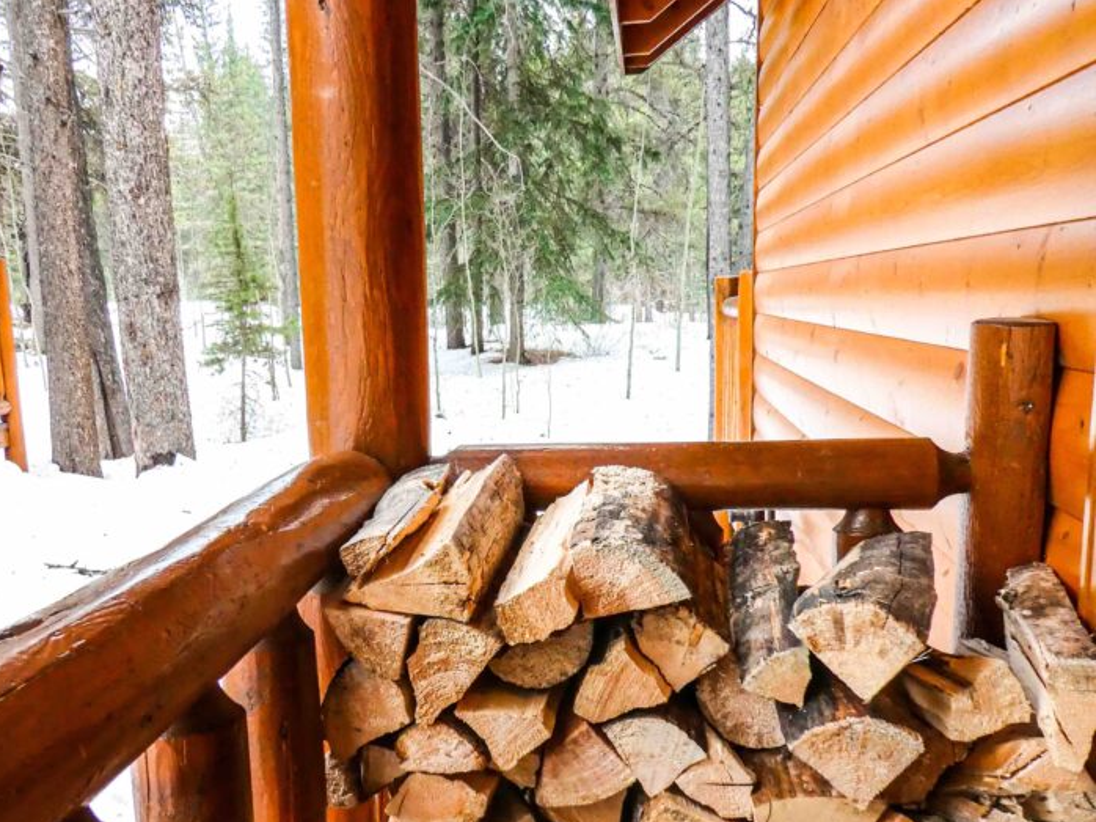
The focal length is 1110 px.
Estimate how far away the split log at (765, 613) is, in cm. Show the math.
Endpoints: (758, 520), (779, 704)
Actual span ≈ 20.9 cm
Span in pixels = √((779 − 758)² + (704 − 520)²) = 185 px
Distance = focal length × actual span ÷ span in pixels = 1110 × 20.9 ÷ 185 = 125.4 cm
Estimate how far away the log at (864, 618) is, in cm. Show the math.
Endpoints: (808, 651), (930, 537)
Actual span ≈ 19.2 cm
Span in pixels = √((930 − 808)² + (651 − 537)²) = 167 px
Distance = focal length × actual span ÷ span in pixels = 1110 × 19.2 ÷ 167 = 127.6 cm
